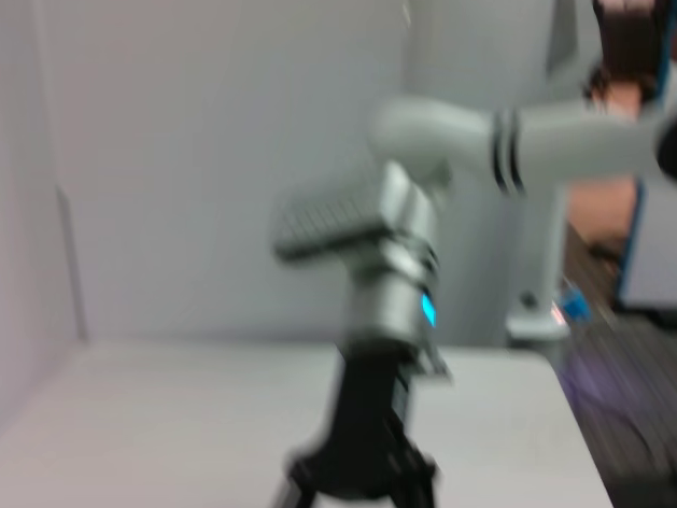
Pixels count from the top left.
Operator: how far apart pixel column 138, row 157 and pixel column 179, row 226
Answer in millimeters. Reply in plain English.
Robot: That's roughly 92 millimeters.
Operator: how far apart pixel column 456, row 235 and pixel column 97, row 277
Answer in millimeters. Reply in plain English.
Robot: That's roughly 440 millimeters.
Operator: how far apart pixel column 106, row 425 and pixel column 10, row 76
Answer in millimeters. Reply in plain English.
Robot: That's roughly 368 millimeters.
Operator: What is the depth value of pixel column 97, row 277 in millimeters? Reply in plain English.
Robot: Pixel column 97, row 277 sits about 803 millimeters away.
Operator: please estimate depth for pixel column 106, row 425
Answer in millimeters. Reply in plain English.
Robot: Pixel column 106, row 425 sits about 640 millimeters away.
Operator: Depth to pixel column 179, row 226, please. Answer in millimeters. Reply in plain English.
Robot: About 781 millimeters from the camera.
